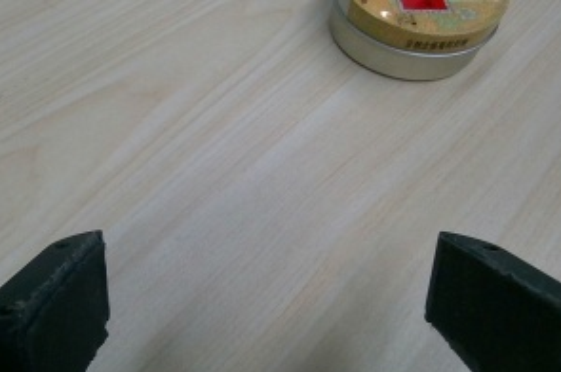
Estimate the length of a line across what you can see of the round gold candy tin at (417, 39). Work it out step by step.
True size ≈ 6.1 cm
Edges: (335, 39), (489, 39)
Size in the image = 489 - 335 = 154 px
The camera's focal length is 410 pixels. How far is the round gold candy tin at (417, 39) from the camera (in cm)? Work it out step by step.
Distance = focal length · true size / size in the image = 410 · 6.1 / 154 = 16.2 cm
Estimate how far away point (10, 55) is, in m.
0.18
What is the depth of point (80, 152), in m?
0.15
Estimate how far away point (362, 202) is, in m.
0.15
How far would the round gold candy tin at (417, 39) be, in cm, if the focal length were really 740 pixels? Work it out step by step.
Distance = focal length · true size / size in the image = 740 · 6.1 / 154 = 29.3 cm
